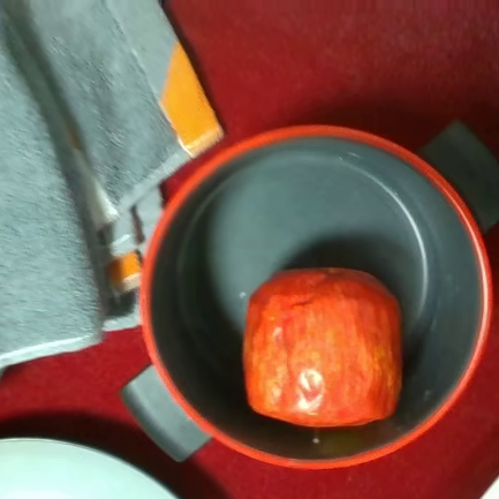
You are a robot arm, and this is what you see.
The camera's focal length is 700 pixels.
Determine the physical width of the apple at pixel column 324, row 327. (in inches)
roughly 2.6 in

